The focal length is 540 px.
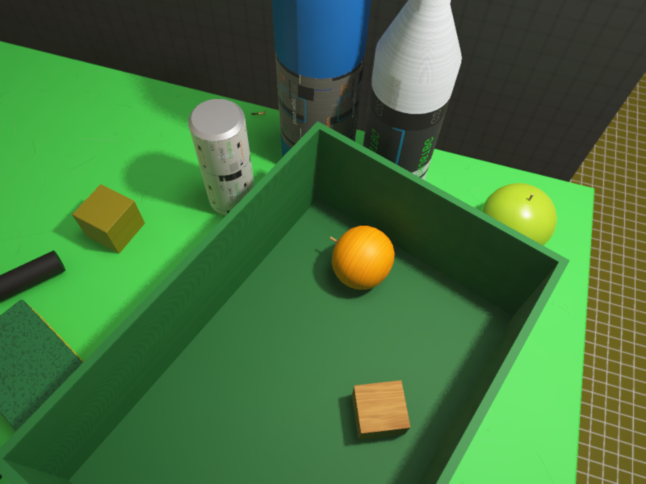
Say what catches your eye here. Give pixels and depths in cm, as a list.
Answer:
- can [222,152]: 51.0 cm
- block [380,410]: 47.1 cm
- sponge [30,363]: 48.0 cm

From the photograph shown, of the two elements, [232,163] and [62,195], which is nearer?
[232,163]

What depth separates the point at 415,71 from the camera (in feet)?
1.490

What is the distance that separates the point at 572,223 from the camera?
24.17 inches

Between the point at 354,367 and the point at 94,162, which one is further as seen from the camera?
the point at 94,162

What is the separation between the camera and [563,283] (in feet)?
1.887

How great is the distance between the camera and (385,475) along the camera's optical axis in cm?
47.2

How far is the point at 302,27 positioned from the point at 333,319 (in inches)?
10.87

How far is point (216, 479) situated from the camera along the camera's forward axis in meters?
0.467

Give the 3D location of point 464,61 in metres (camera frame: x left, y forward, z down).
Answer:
(-0.176, 0.672, -0.225)

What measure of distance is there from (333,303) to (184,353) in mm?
155

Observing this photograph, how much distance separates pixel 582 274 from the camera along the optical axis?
1.907 ft

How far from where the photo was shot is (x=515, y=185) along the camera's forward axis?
559 mm

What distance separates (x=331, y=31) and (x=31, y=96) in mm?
448

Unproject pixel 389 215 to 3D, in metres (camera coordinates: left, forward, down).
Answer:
(-0.068, 0.555, -0.027)

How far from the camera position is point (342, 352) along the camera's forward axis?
527 millimetres

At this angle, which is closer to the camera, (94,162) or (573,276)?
(573,276)

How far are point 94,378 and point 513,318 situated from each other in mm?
387
